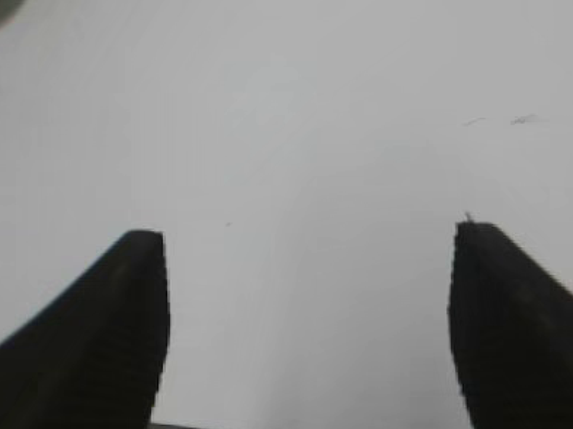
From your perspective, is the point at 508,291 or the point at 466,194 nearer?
the point at 508,291

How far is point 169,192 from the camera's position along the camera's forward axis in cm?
35.3

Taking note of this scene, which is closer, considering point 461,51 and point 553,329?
point 553,329

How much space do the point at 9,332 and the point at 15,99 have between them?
13.0 centimetres

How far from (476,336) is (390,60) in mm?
292

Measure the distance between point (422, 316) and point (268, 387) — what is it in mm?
72

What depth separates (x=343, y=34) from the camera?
393 mm

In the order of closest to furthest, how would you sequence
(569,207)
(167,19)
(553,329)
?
(553,329) < (569,207) < (167,19)

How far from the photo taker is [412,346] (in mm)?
307

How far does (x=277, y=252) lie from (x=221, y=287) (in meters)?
0.029

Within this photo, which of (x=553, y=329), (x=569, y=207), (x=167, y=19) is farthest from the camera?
(x=167, y=19)

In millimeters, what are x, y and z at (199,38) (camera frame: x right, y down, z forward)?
(-49, -100, 400)

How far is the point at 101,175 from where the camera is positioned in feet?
1.189

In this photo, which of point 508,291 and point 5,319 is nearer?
point 508,291

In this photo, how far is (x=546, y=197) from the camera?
1.093 feet

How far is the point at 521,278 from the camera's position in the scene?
98 millimetres

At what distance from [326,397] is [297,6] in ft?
0.727

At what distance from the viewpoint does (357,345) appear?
0.309 meters

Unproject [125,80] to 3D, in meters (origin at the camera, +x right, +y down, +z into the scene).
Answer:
(-0.088, -0.073, 0.389)

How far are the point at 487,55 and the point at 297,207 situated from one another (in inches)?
5.38

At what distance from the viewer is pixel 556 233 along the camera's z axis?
1.062 ft

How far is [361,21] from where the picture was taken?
1.301 feet

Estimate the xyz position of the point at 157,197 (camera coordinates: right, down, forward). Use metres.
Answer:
(-0.063, -0.009, 0.353)
